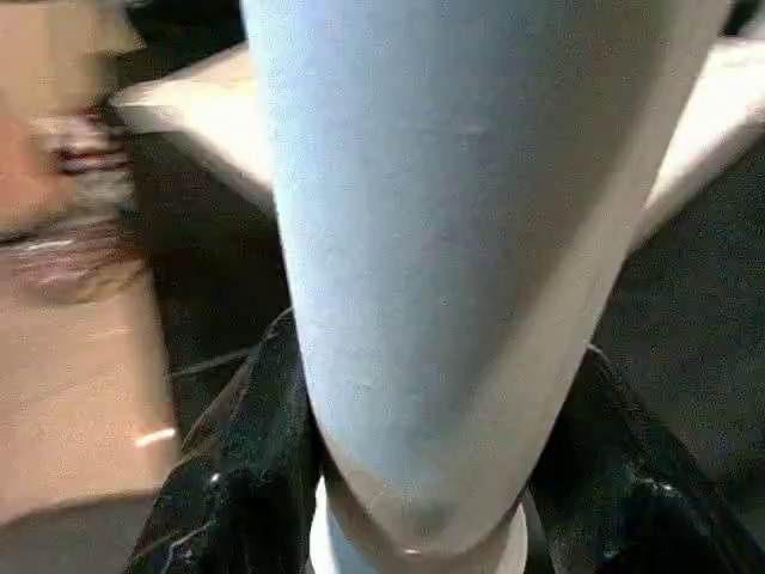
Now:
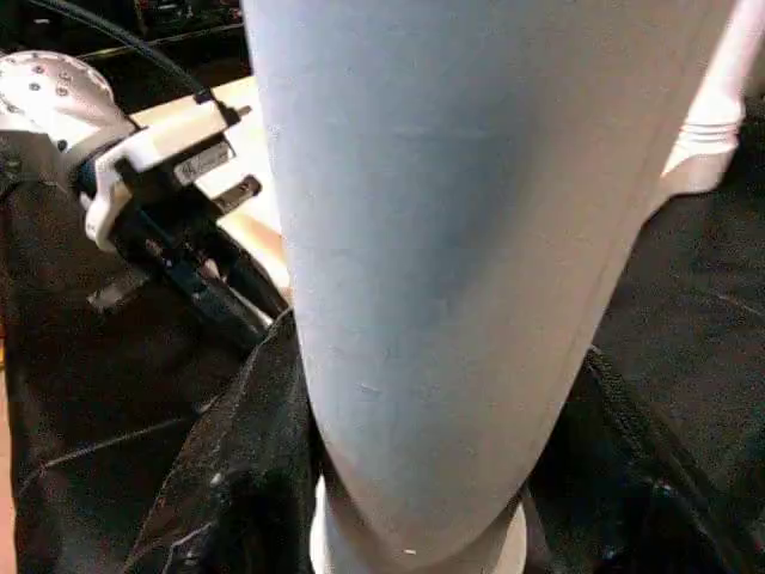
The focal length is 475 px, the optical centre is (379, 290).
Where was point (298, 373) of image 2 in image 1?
on the gripper
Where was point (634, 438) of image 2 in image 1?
on the gripper
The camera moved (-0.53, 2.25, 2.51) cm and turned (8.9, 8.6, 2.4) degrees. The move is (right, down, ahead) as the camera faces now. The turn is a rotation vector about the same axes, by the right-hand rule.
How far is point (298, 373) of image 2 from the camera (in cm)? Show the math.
In image 1: it moves with the camera, so can't triangulate
Depth by eye ≈ 7.6 cm
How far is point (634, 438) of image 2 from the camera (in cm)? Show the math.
In image 1: it moves with the camera, so can't triangulate
Depth by eye ≈ 6.5 cm
